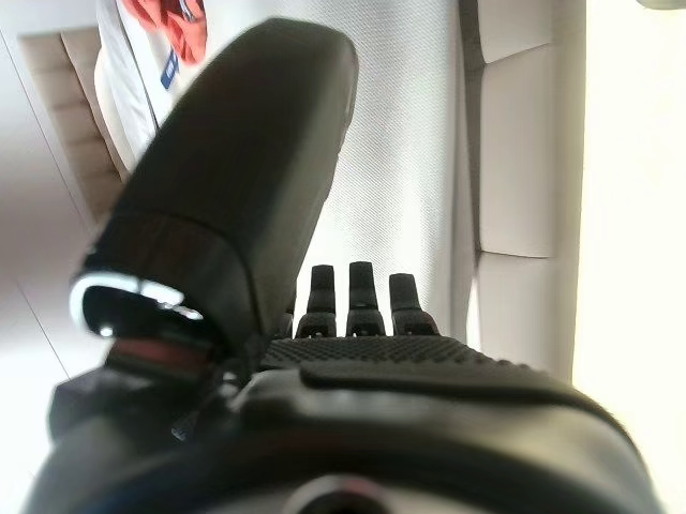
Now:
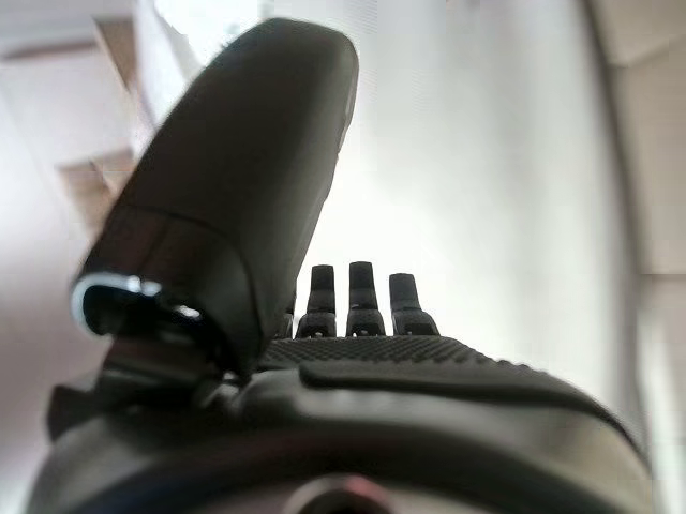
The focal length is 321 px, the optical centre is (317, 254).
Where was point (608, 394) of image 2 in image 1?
hidden
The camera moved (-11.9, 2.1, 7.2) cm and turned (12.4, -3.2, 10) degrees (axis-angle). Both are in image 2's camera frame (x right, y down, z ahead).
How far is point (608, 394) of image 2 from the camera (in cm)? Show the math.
Match in image 1: hidden, so can't triangulate
Depth: about 33.6 cm
